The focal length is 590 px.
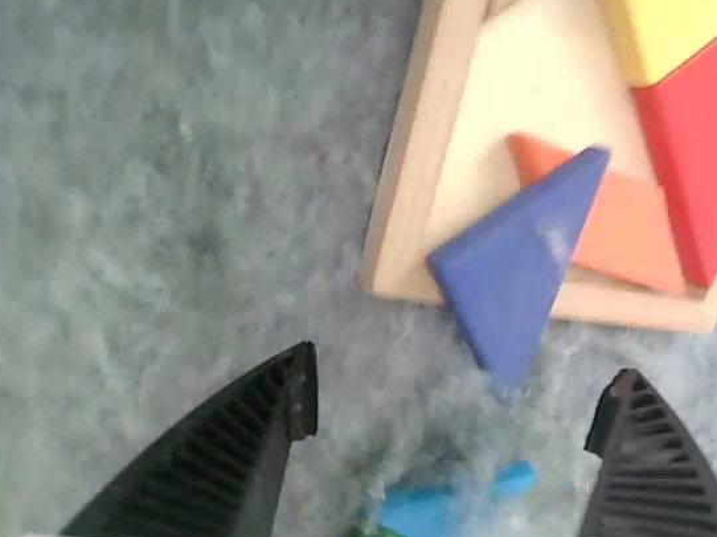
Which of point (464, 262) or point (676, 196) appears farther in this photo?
point (676, 196)

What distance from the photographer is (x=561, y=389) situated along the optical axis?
175 mm

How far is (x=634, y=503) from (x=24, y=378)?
108 millimetres

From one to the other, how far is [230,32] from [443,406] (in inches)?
4.13

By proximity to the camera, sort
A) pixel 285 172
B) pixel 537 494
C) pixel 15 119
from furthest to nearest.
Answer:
pixel 537 494 → pixel 285 172 → pixel 15 119

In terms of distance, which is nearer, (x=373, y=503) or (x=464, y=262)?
(x=464, y=262)

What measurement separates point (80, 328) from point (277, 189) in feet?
0.15

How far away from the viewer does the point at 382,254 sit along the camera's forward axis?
130mm

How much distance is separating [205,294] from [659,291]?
0.13 m

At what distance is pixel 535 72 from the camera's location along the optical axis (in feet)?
0.46

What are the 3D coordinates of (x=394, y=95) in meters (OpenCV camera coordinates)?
(0.008, -0.037, 0.129)

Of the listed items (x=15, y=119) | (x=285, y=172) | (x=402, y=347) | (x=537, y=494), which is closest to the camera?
(x=15, y=119)

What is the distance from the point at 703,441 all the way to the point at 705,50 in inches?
5.63

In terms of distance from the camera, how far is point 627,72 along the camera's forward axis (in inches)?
5.80

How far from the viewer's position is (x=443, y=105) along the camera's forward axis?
12.5cm

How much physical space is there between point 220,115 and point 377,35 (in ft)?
0.12

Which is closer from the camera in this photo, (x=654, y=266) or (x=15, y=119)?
(x=15, y=119)

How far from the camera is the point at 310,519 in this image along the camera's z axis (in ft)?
0.50

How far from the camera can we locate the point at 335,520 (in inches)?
6.16

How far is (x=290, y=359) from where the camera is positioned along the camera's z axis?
11.7cm

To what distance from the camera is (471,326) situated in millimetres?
133

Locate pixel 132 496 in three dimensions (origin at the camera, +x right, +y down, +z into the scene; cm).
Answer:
(-3.1, 3.1, 8.2)

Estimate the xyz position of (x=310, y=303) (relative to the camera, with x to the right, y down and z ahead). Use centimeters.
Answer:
(-1.1, 0.8, 13.5)
